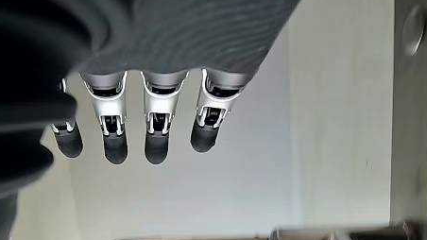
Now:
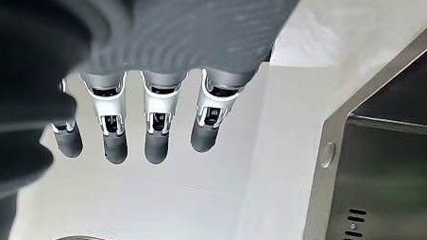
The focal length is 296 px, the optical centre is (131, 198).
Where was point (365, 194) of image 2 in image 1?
out of view
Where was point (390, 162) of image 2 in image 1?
out of view
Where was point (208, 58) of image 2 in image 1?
on the gripper
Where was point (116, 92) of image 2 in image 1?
on the gripper
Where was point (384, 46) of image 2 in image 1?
out of view
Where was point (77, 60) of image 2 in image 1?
on the gripper
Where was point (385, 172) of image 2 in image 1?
out of view
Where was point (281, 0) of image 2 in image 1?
on the gripper
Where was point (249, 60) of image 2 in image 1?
on the gripper
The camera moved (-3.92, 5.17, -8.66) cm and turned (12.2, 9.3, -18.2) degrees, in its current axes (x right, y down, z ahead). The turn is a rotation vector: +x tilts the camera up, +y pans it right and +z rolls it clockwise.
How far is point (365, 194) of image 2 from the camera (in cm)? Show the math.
In image 1: out of view, so can't triangulate
Depth by eye ≈ 37.2 cm
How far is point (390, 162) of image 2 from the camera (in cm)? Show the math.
In image 1: out of view, so can't triangulate
Depth by eye ≈ 36.8 cm
